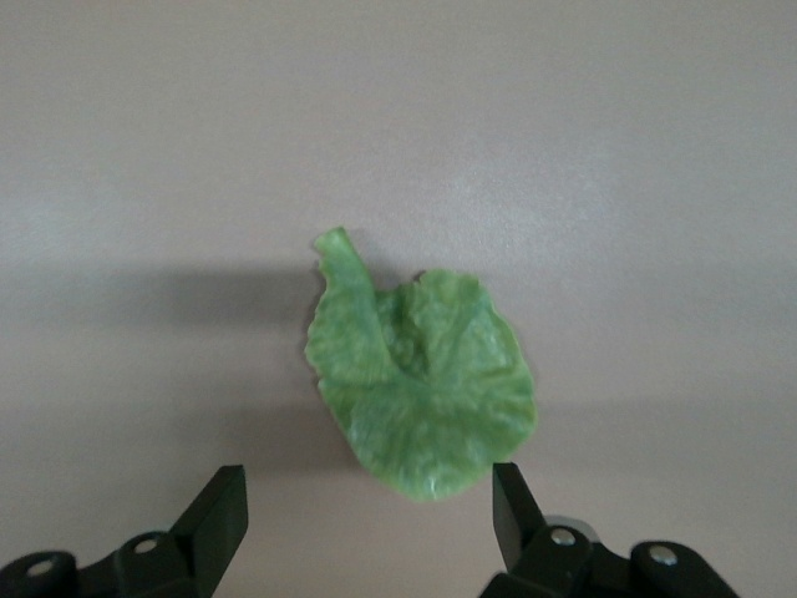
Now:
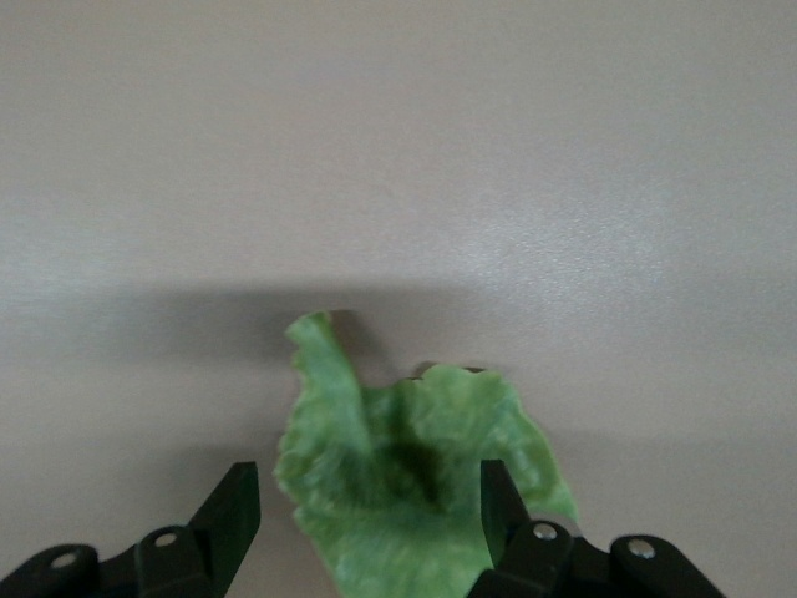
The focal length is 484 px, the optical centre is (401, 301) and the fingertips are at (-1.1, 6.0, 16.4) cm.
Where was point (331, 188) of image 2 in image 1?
[348, 132]
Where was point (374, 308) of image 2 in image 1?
[382, 227]
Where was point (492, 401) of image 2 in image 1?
[472, 300]
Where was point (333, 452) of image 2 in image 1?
[351, 334]
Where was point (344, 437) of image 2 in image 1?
[360, 322]
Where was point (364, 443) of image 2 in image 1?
[374, 329]
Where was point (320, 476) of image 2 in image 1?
[341, 353]
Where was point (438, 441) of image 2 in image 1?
[431, 327]
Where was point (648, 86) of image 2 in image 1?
[598, 58]
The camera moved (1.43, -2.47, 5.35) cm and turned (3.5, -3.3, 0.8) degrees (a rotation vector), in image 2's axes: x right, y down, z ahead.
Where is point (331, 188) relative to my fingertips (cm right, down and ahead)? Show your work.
Same point in image 1: (348, 132)
Lens distortion: small
Corrected for the turn = (348, 132) rotated by (-3.5, 3.3, -0.8) degrees = (375, 166)
Disparity in x = 375 − 331 = 44 px
Pixels from centre = 375 − 401 = -26 px
Depth = (focal length × move right − pixels from centre × move ahead) ÷ disparity = (484 × 1.43 − (-26) × 5.35) ÷ 44 = (692.12 − (-139.1)) ÷ 44 = 831.22 ÷ 44 = 18.9 cm
Right of the camera = (x − centre x) × depth ÷ focal length = (331 − 401) × 18.9 ÷ 484 = -2.7 cm
Down from the camera = (y − centre y) × depth ÷ focal length = (188 − 301) × 18.9 ÷ 484 = -4.4 cm
From the fingertips = (right, down, depth) − fingertips = (-2.7, -4.4, 18.9) − (-1.1, 6.0, 16.4) = (-1.6, -10.4, 2.5) cm
Between the fingers? no
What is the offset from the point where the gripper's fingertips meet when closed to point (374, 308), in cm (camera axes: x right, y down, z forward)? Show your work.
Same point in image 1: (382, 227)
Lens distortion: small
Corrected for the turn = (382, 227) rotated by (-3.5, 3.3, -0.8) degrees = (409, 257)
Disparity in y = 257 − 308 = -51 px
Pixels from centre = 257 − 301 = -44 px
Depth = (focal length × move down − pixels from centre × move ahead) ÷ disparity = (484 × (-2.47) − (-44) × 5.35) ÷ (-51) = (-1195.48 − (-235.4)) ÷ (-51) = -960.08 ÷ (-51) = 18.8 cm
Right of the camera = (x − centre x) × depth ÷ focal length = (374 − 401) × 18.8 ÷ 484 = -1.0 cm
Down from the camera = (y − centre y) × depth ÷ focal length = (308 − 301) × 18.8 ÷ 484 = 0.3 cm
From the fingertips = (right, down, depth) − fingertips = (-1.0, 0.3, 18.8) − (-1.1, 6.0, 16.4) = (0.1, -5.7, 2.4) cm
Between the fingers? no
